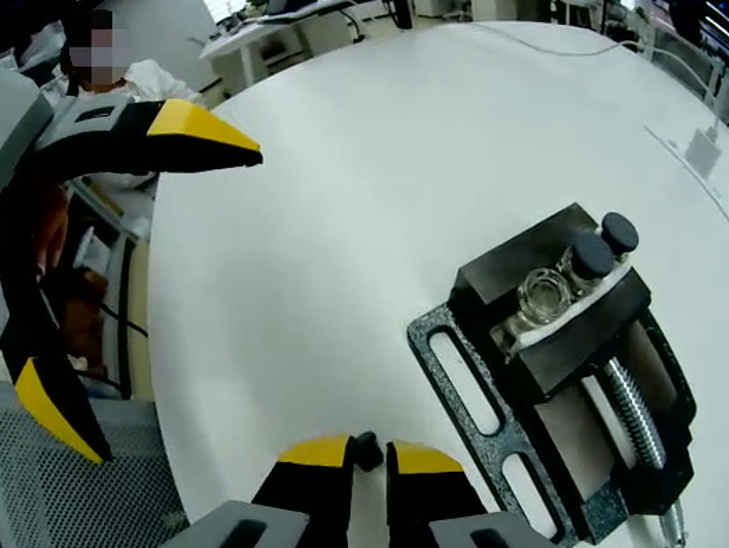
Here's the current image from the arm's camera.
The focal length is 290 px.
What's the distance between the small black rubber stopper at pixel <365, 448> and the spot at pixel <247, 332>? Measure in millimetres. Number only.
102
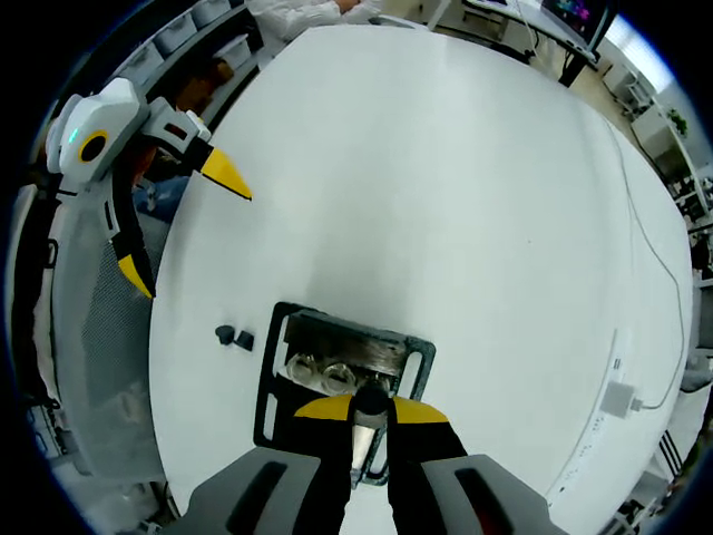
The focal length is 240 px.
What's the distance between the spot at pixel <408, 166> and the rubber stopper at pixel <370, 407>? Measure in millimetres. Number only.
197
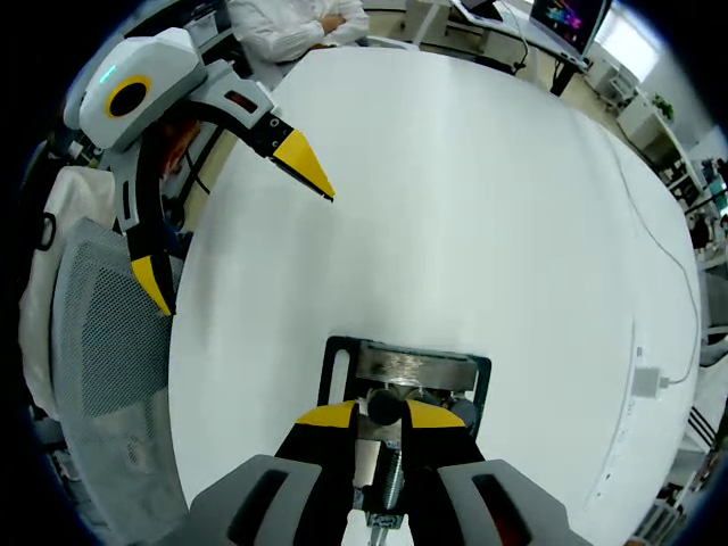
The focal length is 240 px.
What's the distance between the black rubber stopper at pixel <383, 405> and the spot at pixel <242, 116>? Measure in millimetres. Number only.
179
